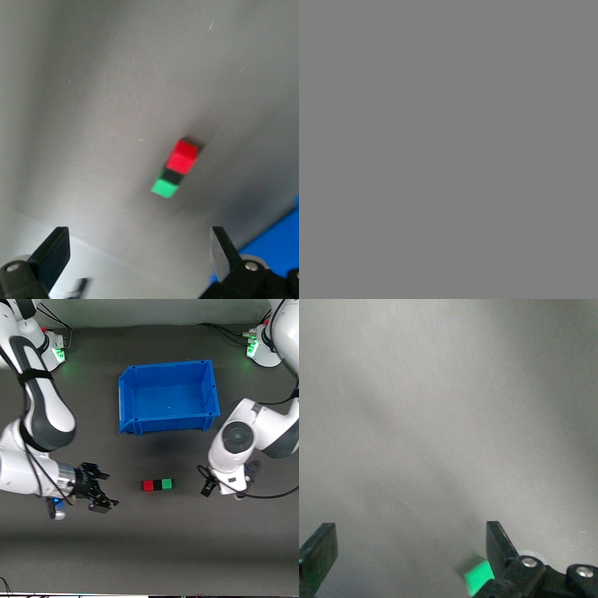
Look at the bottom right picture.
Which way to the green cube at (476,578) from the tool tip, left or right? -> Right
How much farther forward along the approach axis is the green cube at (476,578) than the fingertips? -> 5.9 in
